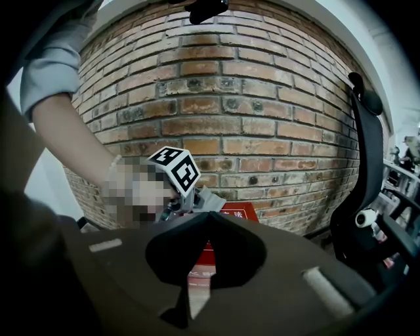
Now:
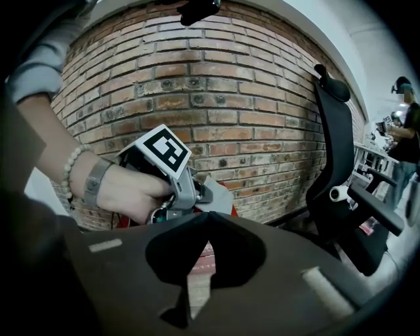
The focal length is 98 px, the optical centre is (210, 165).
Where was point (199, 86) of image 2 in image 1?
[233, 89]
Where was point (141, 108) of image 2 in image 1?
[163, 110]
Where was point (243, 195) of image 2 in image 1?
[269, 215]
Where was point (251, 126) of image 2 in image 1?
[288, 139]
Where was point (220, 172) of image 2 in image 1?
[249, 191]
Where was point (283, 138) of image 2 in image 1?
[319, 155]
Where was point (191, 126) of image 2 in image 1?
[222, 136]
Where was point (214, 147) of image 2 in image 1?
[246, 162]
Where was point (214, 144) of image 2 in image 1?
[247, 159]
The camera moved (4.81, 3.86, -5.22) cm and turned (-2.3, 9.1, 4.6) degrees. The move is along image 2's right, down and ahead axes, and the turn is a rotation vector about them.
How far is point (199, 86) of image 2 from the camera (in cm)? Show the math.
Match in image 1: (233, 89)
Lens distortion: too large to triangulate
Depth by eye: about 28.9 cm
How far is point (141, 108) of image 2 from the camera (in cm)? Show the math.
Match in image 1: (163, 110)
Lens distortion: too large to triangulate
Depth by eye: about 27.9 cm
